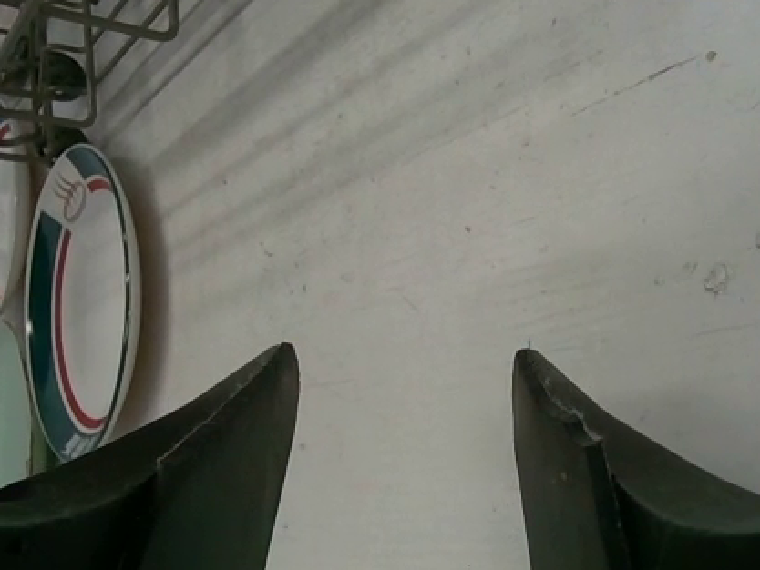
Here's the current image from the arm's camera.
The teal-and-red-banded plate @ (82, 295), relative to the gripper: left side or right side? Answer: Relative to my fingers, the teal-and-red-banded plate @ (82, 295) is on my left.
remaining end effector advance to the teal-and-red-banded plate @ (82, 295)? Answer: Only counting the approach direction, the teal-and-red-banded plate @ (82, 295) is forward of the fingertip plane by 22.0 centimeters.
